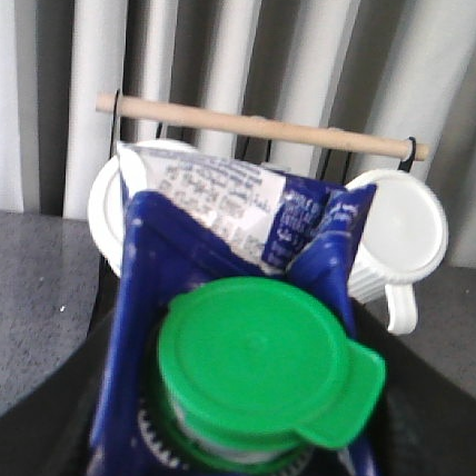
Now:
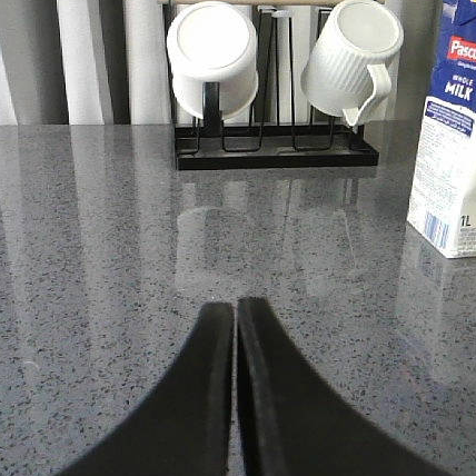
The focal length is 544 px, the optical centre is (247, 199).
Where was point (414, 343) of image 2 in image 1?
out of view
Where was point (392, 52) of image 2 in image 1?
[427, 272]
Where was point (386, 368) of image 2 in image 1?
out of view
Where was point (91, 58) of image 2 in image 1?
[16, 129]
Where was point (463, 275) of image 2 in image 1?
out of view
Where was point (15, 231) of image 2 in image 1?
out of view
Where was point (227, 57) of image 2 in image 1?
hidden
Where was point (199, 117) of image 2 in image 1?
hidden
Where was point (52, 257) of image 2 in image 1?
out of view
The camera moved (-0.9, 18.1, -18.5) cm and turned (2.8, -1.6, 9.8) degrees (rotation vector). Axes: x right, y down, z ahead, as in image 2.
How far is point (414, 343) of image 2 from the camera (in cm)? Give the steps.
In image 1: out of view, so can't triangulate
Depth ≈ 31.3 cm
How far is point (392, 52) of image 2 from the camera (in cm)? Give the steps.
In image 1: (427, 272)
Lens distortion: small
Without the rotation = (427, 272) rotated by (-2.8, 1.6, -9.8) degrees = (457, 266)
Disparity in y = 266 - 52 = 214 px
Pixels from centre = 266 - 199 = 67 px
Depth = (focal length · move down - pixels from centre · move ahead) / disparity = (544 · 18.1 - 67 · (-18.5)) / 214 = (9846.4 - (-1239.5)) / 214 = 11085.9 / 214 = 51.8 cm
